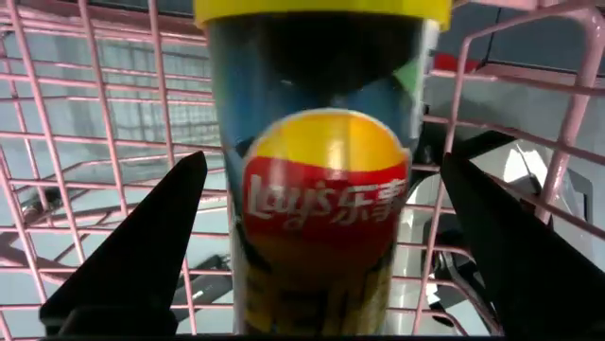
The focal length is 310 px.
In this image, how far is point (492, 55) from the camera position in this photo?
64.1 centimetres

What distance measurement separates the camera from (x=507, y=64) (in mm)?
658

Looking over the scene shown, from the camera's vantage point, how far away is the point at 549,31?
64.2cm

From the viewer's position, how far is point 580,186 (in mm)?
728

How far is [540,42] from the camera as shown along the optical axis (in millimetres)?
649

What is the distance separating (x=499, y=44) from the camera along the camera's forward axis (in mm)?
635

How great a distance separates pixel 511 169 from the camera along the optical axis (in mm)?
636

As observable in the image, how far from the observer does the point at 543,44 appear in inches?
25.62

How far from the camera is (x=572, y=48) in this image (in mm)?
666

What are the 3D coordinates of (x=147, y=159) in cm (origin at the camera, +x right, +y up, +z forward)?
(-34.4, 3.1, 67.5)
